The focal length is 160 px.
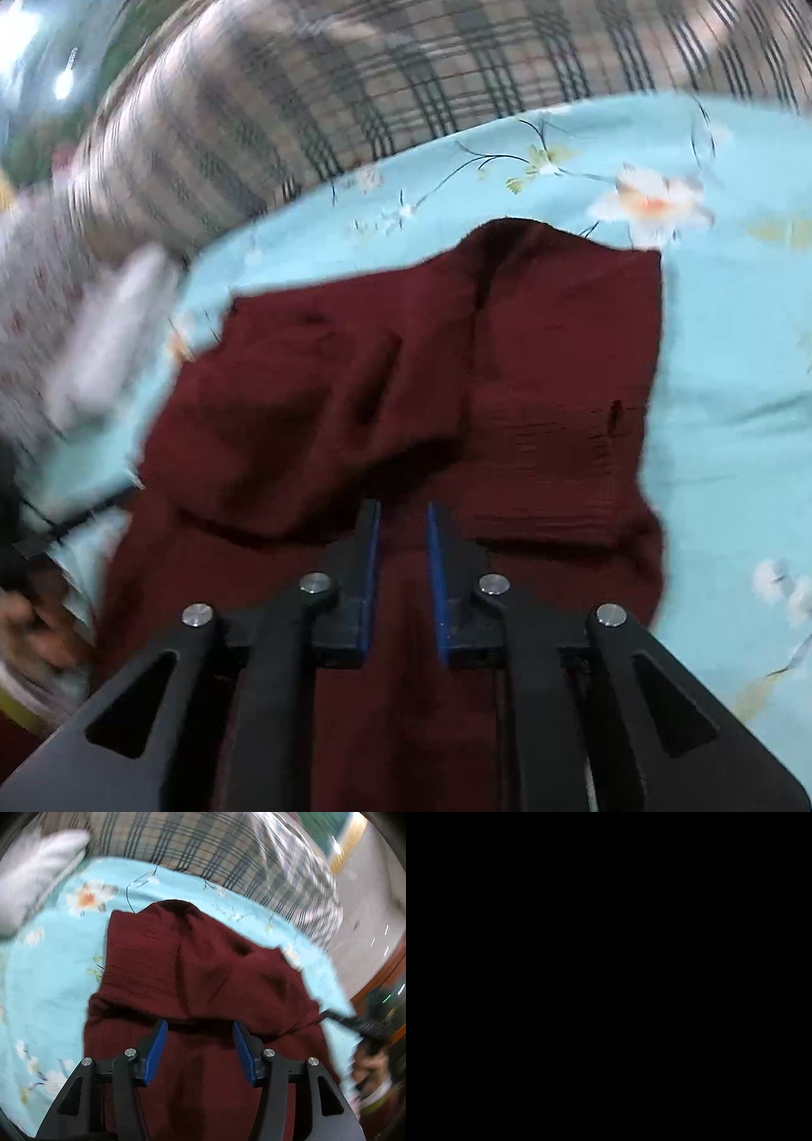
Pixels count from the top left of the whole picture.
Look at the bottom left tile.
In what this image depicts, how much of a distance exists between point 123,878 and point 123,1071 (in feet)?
1.176

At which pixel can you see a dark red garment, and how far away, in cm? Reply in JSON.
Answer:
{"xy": [193, 969], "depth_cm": 16.9}

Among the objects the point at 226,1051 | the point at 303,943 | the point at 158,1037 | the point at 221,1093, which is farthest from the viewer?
the point at 303,943

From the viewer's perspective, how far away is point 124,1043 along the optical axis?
0.376 ft

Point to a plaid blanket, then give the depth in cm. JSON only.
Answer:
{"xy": [228, 850], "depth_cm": 31.7}

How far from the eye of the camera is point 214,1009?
0.501 ft

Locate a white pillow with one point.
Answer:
(33, 878)

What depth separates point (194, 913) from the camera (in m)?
0.247

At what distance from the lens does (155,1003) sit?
0.471 feet

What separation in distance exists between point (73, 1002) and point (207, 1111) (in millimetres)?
163

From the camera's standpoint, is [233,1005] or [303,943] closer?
[233,1005]

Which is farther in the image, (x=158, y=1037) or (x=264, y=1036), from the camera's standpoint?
(x=264, y=1036)

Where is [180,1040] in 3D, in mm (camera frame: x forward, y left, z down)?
(145, 19, 58)

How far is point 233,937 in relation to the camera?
0.255m

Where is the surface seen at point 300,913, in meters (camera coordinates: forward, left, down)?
(0.540, -0.447, -0.301)

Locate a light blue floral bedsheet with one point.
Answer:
(45, 969)

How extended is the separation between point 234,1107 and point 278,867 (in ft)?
2.009

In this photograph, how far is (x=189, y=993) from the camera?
15.6 centimetres

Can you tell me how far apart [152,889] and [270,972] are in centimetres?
28.8

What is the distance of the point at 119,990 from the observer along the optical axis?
0.134 meters

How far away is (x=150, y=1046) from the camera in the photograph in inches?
3.24
